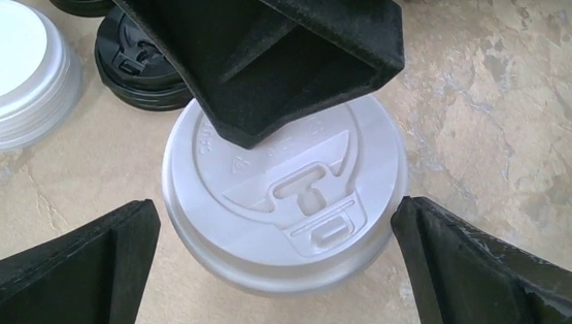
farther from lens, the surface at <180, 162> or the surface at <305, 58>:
surface at <180, 162>
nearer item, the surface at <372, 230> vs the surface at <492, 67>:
surface at <372, 230>
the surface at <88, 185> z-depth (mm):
276
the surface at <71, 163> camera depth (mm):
281
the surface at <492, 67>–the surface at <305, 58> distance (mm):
242
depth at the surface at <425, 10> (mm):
321
